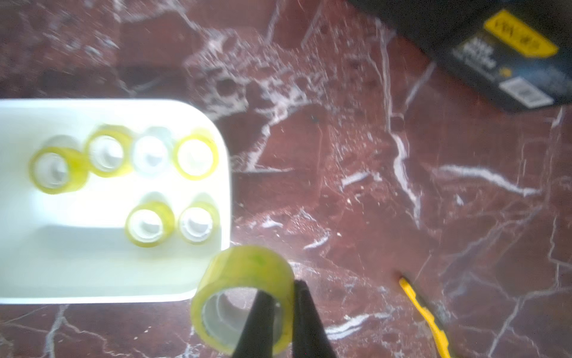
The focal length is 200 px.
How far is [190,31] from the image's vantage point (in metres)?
0.229

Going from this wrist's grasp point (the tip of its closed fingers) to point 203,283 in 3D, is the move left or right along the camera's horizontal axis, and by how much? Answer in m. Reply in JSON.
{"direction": "left", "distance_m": 0.033}

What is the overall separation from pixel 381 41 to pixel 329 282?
278 mm

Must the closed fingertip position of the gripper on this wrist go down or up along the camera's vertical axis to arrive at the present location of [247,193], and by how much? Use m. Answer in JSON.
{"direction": "up", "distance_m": 0.032}

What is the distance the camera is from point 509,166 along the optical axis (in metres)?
0.248

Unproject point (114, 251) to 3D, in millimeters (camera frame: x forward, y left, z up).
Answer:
(241, 201, -84)

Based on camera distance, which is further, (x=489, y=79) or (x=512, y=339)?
(x=512, y=339)

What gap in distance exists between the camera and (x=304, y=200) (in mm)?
244

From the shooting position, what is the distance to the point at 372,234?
24.9 centimetres

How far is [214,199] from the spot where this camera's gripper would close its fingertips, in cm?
16.6

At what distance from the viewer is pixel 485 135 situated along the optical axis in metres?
0.245

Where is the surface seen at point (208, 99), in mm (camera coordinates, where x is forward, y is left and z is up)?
(235, 85, 84)

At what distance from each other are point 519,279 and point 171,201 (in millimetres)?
448

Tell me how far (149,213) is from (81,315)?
0.509 feet

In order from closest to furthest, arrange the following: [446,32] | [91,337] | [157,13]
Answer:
[446,32] < [157,13] < [91,337]

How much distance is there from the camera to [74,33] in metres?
0.226

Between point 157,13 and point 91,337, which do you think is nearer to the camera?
point 157,13

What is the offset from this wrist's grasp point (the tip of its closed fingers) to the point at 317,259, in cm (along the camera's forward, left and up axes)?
(15.4, -4.4, -4.5)

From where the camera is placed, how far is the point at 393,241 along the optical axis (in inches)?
9.87

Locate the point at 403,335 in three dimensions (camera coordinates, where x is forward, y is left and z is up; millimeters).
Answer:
(259, -158, -191)

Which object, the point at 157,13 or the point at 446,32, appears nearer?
the point at 446,32

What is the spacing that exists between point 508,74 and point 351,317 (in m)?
0.298

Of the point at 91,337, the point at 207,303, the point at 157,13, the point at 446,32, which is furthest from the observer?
the point at 91,337

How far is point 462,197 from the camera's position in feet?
0.818

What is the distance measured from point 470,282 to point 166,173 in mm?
393

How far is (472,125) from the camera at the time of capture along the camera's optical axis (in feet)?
0.799

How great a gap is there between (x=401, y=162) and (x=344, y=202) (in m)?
0.082
